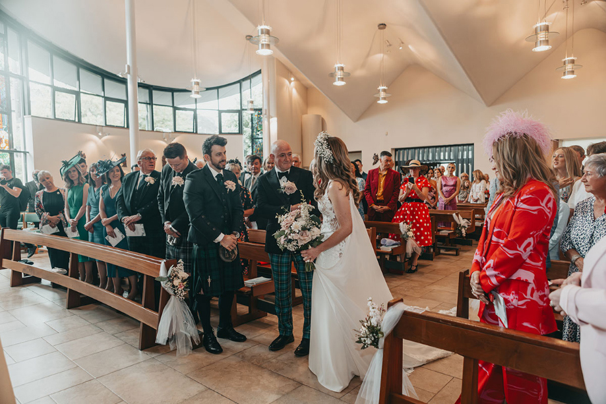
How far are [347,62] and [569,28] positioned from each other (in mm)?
6063

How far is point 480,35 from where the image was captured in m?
7.98

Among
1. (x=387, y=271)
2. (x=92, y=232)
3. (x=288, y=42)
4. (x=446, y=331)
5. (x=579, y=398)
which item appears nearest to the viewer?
(x=446, y=331)

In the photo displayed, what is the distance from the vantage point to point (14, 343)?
3195 mm

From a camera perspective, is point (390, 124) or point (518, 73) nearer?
point (518, 73)

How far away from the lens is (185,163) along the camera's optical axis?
133 inches

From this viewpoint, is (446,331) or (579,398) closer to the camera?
(446,331)

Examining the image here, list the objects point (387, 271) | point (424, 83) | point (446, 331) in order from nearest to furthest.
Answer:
point (446, 331) < point (387, 271) < point (424, 83)

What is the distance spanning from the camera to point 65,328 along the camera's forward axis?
350cm

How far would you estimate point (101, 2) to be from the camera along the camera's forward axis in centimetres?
1030

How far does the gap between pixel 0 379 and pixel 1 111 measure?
38.0 feet

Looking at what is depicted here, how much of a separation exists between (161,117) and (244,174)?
409 inches

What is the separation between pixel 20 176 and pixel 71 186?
709cm

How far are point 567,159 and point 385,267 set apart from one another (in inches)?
107

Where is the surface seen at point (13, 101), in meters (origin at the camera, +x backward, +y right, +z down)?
(-10.11, -7.93, -2.74)

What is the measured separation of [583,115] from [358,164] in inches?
316

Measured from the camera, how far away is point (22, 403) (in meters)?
2.29

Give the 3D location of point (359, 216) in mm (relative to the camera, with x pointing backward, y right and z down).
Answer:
(-2604, 400, 102)

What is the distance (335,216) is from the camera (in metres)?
2.48

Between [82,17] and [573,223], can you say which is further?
[82,17]

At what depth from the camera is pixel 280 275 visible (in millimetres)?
2789

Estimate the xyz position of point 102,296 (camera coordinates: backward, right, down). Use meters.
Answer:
(-3.51, -1.91, 0.90)

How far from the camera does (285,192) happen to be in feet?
9.43
